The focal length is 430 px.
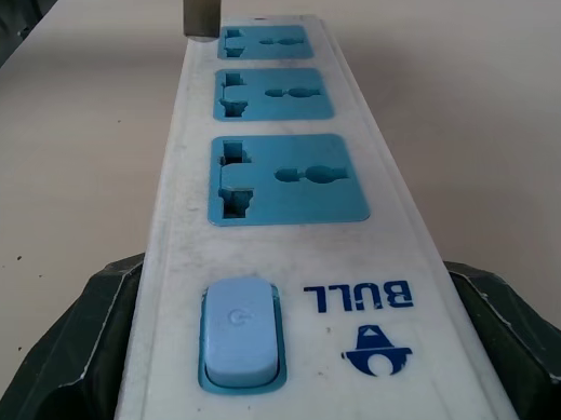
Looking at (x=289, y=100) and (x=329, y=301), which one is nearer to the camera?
(x=329, y=301)

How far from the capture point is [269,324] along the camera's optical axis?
0.063 meters

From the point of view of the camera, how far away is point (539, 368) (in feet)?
0.207

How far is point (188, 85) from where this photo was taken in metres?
0.123

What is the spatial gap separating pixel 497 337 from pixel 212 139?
7.0 cm

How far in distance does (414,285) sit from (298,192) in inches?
1.12

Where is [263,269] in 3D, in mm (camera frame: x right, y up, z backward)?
(-3, -10, -71)

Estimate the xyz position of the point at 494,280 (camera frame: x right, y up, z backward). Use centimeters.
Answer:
(3.9, -1.3, -7.9)

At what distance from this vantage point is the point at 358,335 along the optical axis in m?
0.064

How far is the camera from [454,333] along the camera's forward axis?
0.066m

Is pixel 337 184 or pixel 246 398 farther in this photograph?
pixel 337 184

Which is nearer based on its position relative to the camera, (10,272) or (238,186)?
(238,186)

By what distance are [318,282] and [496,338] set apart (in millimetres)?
30

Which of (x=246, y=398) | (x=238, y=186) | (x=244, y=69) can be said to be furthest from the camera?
(x=244, y=69)

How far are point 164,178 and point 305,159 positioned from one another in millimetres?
31

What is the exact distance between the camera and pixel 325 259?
73mm

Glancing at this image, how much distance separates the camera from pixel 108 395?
61 millimetres

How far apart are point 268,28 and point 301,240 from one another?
104 mm

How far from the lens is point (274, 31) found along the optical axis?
15.2 centimetres

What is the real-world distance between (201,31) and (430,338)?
11.2 cm

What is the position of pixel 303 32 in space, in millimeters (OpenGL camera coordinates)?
(8, 63, -154)

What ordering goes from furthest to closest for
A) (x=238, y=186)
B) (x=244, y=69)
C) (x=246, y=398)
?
(x=244, y=69) > (x=238, y=186) > (x=246, y=398)

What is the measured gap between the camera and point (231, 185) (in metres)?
0.087
